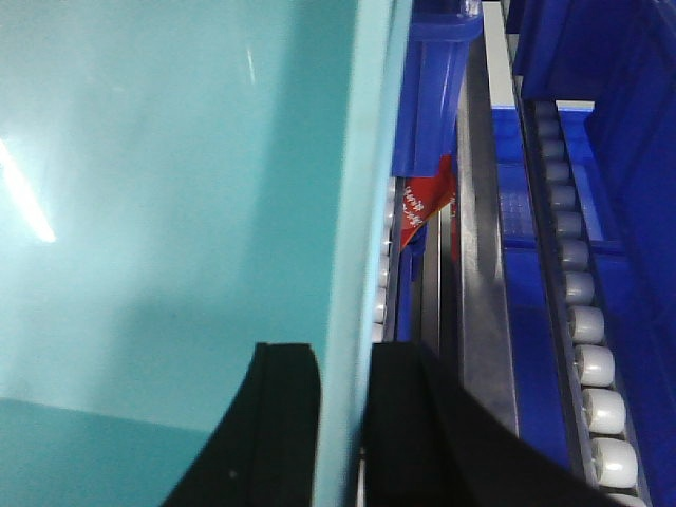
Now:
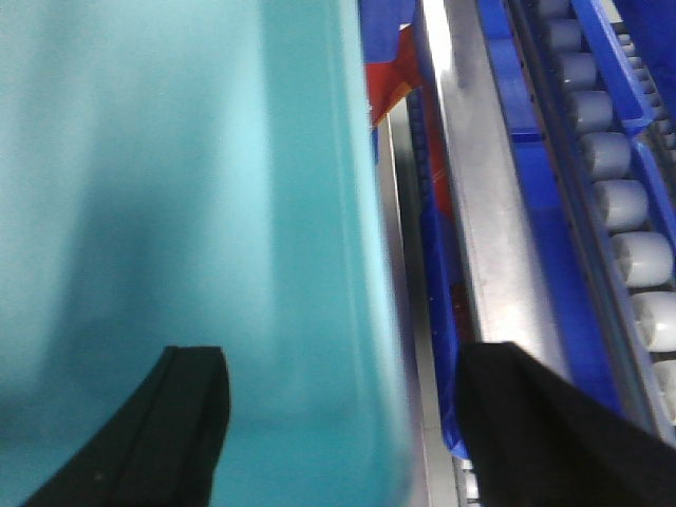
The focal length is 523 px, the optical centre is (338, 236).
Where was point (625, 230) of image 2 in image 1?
[586, 343]
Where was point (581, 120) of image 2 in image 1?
[565, 260]
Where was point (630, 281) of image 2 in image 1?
[582, 374]
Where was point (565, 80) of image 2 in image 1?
[559, 230]
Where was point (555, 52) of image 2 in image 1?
[553, 209]
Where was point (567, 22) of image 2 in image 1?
[566, 192]
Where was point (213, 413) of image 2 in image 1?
on the gripper
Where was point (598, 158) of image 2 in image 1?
[572, 288]
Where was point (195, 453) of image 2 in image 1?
on the gripper
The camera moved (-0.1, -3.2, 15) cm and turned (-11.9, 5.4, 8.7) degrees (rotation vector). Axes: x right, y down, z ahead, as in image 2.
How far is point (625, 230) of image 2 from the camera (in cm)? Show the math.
Match in image 1: (586, 343)
Lens distortion: small
Without the rotation = (586, 343) rotated by (11.9, -5.4, -8.7) degrees = (530, 198)
Shift in x = 530 − 625 = -95 px
Pixels from centre = 530 − 338 = 192 px
Depth = (focal length × move right − pixels from centre × move ahead) / shift = (523 × (-0.1) − 192 × 15) / (-95) = (-52.3 − 2880) / (-95) = -2932.3 / (-95) = 30.9 cm
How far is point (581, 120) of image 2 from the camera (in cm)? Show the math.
Match in image 1: (565, 260)
Lens distortion: small
Without the rotation = (565, 260) rotated by (11.9, -5.4, -8.7) degrees = (505, 121)
Shift in x = 505 − 581 = -76 px
Pixels from centre = 505 − 338 = 167 px
Depth = (focal length × move right − pixels from centre × move ahead) / shift = (523 × (-0.1) − 167 × 15) / (-76) = (-52.3 − 2505) / (-76) = -2557.3 / (-76) = 33.6 cm
